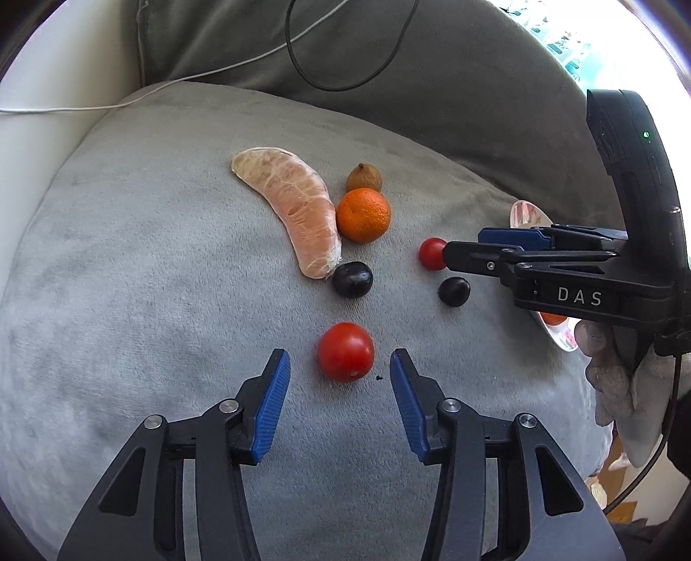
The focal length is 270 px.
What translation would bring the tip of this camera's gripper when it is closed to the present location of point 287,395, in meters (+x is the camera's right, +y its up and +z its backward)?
(-0.028, -0.023, -0.002)

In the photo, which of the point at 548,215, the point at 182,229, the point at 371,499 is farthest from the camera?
the point at 548,215

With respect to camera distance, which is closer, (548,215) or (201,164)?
(201,164)

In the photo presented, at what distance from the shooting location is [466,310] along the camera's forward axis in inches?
7.64

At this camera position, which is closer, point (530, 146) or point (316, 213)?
point (316, 213)

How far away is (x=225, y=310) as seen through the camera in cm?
13.8

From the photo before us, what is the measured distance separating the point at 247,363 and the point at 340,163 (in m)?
0.167

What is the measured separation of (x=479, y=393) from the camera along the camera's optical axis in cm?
17.1

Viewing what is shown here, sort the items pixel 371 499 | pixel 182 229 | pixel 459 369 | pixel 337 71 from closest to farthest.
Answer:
pixel 371 499 → pixel 182 229 → pixel 459 369 → pixel 337 71

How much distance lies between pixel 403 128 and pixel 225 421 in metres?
0.321

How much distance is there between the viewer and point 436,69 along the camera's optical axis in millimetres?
184

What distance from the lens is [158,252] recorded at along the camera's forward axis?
0.133 meters

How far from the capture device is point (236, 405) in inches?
2.94

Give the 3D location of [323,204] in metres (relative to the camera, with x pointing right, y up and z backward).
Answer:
(-0.011, 0.051, -0.159)

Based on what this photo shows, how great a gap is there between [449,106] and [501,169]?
124 mm

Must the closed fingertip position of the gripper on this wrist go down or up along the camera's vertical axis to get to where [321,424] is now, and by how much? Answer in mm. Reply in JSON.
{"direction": "down", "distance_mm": 41}

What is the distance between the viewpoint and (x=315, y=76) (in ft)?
0.691

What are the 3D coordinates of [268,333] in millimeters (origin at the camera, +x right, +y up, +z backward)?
(-40, -26, -142)

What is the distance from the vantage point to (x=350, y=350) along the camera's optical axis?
0.132m

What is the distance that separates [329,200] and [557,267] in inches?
5.25

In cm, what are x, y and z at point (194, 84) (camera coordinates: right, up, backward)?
(-15.2, 21.0, -18.3)

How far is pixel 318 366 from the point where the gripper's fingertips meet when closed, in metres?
0.022

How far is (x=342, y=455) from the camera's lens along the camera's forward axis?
0.128 m

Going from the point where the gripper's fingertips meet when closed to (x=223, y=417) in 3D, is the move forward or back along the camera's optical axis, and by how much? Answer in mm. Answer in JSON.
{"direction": "back", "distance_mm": 62}

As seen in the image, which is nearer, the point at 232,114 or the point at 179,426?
the point at 179,426

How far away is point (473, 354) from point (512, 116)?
0.266 metres

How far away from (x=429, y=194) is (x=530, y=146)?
18.5 centimetres
